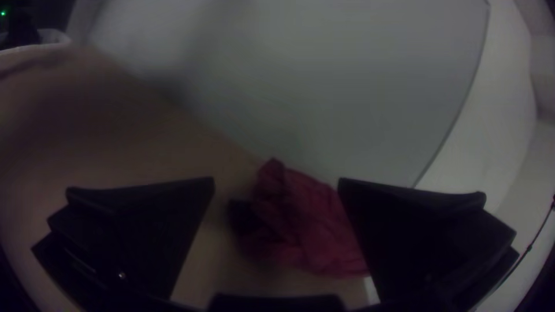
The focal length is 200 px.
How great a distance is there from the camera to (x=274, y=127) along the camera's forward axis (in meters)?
0.663

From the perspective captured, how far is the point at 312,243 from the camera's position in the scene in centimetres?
25.3

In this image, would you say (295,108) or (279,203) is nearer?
(279,203)

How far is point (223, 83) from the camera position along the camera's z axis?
0.642 meters

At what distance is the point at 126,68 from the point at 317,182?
0.892 meters

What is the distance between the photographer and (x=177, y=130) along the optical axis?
448 mm

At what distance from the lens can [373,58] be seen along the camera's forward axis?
56.4 centimetres

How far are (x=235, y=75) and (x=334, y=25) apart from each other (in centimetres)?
36.6

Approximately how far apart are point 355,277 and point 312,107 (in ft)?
1.653

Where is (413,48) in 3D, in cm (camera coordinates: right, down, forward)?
(47.3, -29.4, 53.3)

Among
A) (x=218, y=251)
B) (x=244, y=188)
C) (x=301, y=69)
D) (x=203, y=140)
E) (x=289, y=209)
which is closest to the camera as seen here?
(x=218, y=251)

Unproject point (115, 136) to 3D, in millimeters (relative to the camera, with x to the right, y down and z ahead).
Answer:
(-317, 8, 292)

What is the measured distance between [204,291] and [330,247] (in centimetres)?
19.0

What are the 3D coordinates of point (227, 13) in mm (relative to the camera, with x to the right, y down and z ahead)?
(-172, -406, 575)

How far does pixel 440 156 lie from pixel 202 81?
3.209 feet

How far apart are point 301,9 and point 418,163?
71.4 centimetres

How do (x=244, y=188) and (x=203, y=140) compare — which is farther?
(x=203, y=140)

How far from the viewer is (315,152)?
2.199ft

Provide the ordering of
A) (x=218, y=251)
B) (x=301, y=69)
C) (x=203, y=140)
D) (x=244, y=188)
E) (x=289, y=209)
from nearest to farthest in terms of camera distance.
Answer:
(x=218, y=251) < (x=289, y=209) < (x=244, y=188) < (x=203, y=140) < (x=301, y=69)

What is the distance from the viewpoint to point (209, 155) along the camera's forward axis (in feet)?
1.442

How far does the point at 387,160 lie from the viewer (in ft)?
2.130

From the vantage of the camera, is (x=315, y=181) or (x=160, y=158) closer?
(x=160, y=158)

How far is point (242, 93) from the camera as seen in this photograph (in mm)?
645
